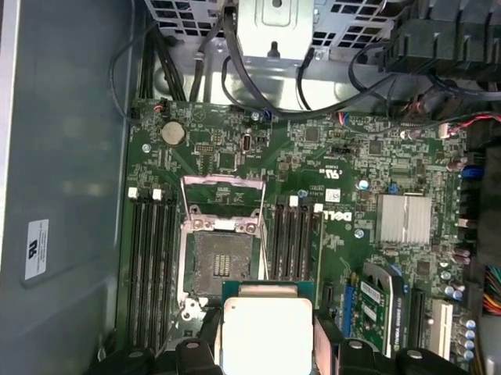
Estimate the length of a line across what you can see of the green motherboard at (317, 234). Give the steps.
Actual size ≈ 30.1 cm
Opposite edges: (123, 223), (454, 243)
Apparent size = sqrt((454 - 123)^2 + (243 - 223)^2) = 332 px
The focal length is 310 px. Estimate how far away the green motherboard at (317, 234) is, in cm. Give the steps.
Depth = focal length * actual size / apparent size = 310 * 30.1 / 332 = 28.1 cm
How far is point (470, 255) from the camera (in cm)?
27.2
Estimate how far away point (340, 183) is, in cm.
28.1
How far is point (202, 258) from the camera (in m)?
0.274
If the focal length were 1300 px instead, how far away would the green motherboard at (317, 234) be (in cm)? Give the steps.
Depth = focal length * actual size / apparent size = 1300 * 30.1 / 332 = 117.9 cm
